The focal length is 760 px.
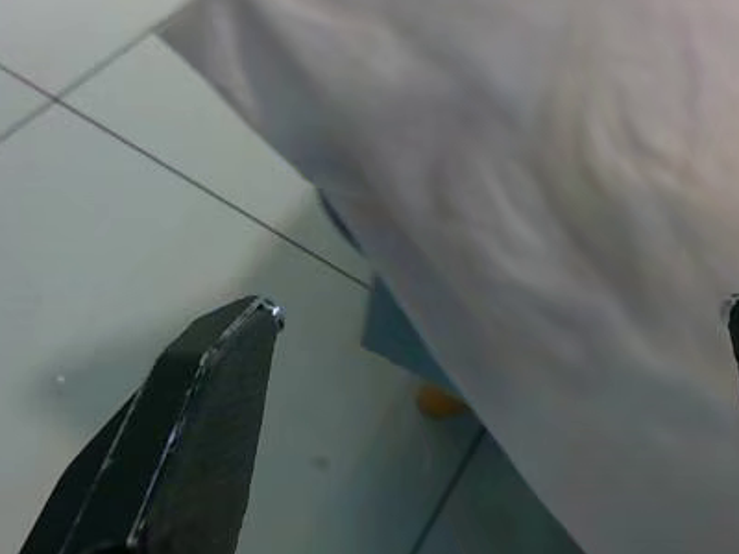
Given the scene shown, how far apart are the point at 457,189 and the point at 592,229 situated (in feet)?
0.178

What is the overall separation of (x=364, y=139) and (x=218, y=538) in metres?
0.213

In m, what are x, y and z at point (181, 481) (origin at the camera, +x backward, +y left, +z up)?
(-0.081, 0.019, -0.021)

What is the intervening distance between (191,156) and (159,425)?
31.69 inches

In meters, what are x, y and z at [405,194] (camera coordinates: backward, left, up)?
(-0.282, -0.013, 0.031)

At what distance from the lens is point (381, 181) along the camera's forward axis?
0.950 ft

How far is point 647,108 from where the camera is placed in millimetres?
222

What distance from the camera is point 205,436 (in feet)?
0.283

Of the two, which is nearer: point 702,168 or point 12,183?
point 702,168

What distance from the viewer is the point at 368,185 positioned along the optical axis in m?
0.299

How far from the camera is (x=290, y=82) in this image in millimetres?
301

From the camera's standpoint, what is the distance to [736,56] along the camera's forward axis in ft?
0.715

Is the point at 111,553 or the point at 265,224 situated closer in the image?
the point at 111,553

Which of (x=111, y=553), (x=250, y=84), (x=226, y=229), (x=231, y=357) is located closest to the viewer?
(x=111, y=553)

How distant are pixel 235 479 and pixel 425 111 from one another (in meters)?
0.195

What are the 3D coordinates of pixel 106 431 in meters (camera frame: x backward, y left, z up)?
(-0.082, 0.027, -0.016)

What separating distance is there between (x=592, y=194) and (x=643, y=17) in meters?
0.061

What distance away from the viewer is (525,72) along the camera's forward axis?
0.246 metres

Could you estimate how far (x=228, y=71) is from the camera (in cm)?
32.1

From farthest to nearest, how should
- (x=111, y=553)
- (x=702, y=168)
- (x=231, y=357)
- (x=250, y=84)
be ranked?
1. (x=250, y=84)
2. (x=702, y=168)
3. (x=231, y=357)
4. (x=111, y=553)

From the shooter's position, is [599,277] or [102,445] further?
[599,277]

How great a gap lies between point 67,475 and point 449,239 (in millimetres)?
205

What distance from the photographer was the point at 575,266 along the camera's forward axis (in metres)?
0.238
